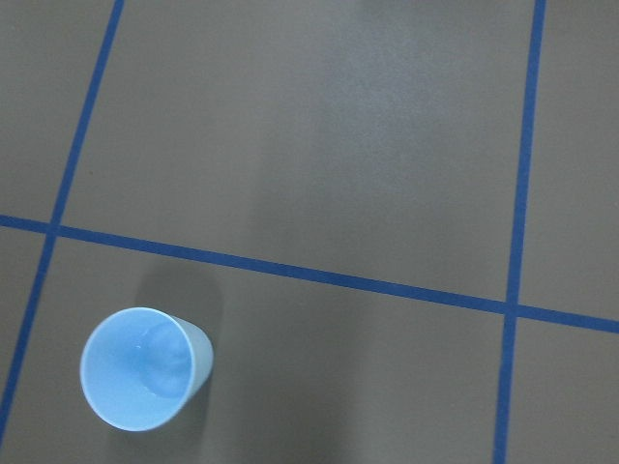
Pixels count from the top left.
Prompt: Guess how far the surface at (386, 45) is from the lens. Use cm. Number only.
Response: 41.9

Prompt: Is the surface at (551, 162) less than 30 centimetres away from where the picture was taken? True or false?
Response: false

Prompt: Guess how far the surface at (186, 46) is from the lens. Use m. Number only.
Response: 0.430

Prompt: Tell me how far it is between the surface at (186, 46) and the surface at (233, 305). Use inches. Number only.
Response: 9.9

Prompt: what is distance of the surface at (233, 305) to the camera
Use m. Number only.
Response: 0.381

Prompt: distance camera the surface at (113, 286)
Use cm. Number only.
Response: 39.0

